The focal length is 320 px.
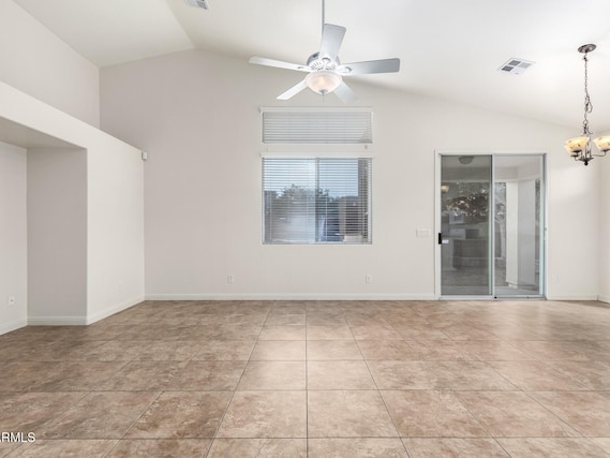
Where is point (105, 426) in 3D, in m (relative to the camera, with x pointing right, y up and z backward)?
(-1.23, -1.22, -1.93)

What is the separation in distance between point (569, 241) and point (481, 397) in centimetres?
456

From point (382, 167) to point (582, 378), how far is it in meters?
3.75

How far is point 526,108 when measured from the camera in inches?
199

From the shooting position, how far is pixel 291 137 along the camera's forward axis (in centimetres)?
544

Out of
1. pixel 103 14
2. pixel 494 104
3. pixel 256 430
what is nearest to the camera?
pixel 256 430

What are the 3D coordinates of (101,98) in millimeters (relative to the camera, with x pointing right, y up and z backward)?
(-3487, 2239, -5362)

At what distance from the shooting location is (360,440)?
1.81 meters

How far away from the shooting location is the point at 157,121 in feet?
17.8

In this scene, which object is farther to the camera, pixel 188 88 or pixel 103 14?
pixel 188 88

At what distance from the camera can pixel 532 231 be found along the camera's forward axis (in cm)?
552

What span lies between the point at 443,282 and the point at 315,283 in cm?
221

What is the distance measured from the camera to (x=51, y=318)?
13.2ft

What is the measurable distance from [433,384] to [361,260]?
304 centimetres

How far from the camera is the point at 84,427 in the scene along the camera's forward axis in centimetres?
192

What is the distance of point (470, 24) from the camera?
3.45 meters

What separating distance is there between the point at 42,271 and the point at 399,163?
5448 mm

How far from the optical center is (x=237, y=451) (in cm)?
171

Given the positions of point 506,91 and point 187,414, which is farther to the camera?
point 506,91

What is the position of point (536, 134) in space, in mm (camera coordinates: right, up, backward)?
(3925, 1603, -5387)

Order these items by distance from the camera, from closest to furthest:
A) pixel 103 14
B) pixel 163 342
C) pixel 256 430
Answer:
pixel 256 430, pixel 163 342, pixel 103 14

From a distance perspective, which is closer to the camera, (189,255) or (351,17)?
(351,17)

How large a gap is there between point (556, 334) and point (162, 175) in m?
6.05
